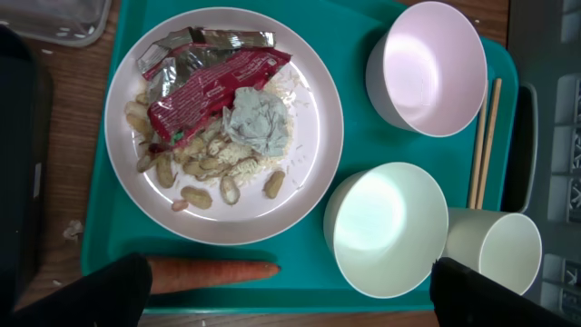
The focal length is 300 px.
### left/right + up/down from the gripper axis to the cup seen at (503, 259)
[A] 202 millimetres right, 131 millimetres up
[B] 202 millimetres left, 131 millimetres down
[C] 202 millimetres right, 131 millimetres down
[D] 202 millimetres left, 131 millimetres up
[C] 202 millimetres right, 131 millimetres down

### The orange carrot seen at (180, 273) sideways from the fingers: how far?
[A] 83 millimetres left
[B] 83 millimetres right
[A] 83 millimetres left

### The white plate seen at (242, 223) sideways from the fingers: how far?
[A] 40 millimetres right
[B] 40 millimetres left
[B] 40 millimetres left

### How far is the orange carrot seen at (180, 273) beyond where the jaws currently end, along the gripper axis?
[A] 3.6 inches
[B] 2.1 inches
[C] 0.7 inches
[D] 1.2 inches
[A] 3.6 inches

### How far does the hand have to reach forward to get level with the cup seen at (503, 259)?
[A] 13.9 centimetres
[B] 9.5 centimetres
[A] 13.9 centimetres

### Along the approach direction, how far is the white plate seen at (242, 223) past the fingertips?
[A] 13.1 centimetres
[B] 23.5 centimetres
[A] 13.1 centimetres

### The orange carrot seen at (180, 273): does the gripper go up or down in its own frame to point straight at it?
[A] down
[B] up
[A] down

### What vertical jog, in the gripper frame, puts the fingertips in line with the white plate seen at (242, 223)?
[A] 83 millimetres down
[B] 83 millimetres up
[A] 83 millimetres down

